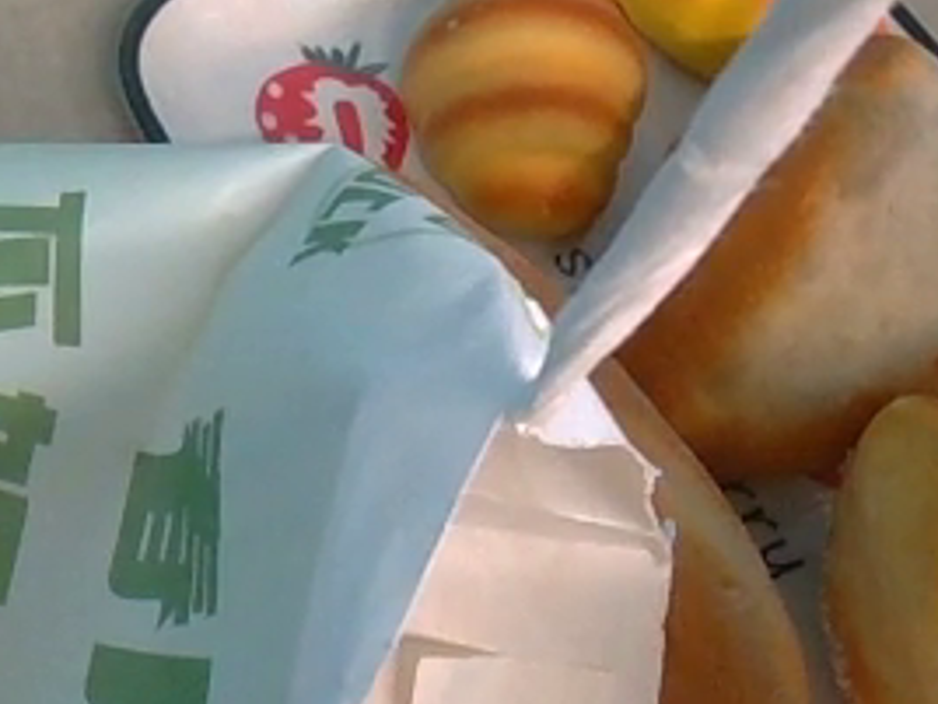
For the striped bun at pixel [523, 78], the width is 6.8 centimetres.
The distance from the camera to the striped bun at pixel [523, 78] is 37.6 centimetres.
